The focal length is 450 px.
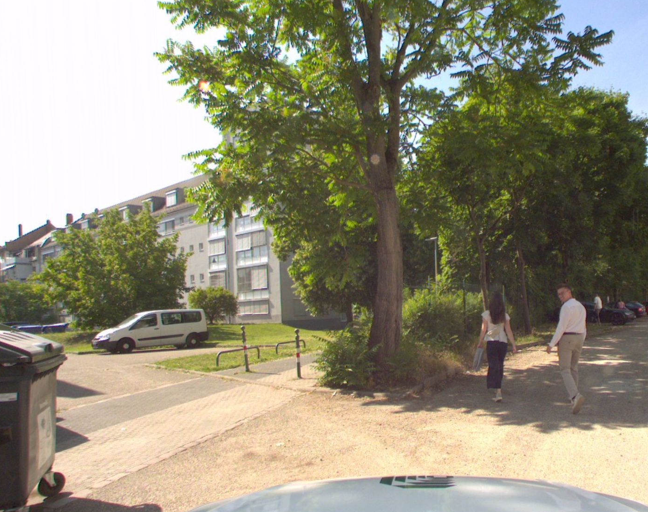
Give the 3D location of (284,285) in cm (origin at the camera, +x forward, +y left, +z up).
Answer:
(4030, 310, -256)

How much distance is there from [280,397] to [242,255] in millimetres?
37094

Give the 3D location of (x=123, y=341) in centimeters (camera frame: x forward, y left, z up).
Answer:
(2200, 870, -388)

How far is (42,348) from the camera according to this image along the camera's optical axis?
3.76 metres

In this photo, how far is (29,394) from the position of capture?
137 inches

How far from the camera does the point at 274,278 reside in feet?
133

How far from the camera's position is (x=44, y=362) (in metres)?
3.67

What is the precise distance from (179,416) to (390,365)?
345 cm

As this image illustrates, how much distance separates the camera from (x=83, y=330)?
34.9 meters

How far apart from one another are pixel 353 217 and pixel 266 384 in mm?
3806

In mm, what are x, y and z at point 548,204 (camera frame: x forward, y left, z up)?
(15431, -8205, 1909)

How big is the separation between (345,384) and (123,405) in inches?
142

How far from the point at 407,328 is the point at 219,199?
4.88m

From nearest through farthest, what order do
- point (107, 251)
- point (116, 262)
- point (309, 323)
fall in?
point (116, 262)
point (107, 251)
point (309, 323)

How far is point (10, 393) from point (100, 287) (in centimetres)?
2756

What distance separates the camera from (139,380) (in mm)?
11011

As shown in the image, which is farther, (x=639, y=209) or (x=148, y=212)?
(x=148, y=212)

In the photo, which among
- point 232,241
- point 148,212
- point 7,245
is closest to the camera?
point 148,212

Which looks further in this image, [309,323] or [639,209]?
[309,323]

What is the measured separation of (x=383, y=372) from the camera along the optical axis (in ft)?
26.0

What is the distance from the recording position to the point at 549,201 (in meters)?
15.2

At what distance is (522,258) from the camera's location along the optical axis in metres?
17.9

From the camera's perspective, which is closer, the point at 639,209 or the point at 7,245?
the point at 639,209
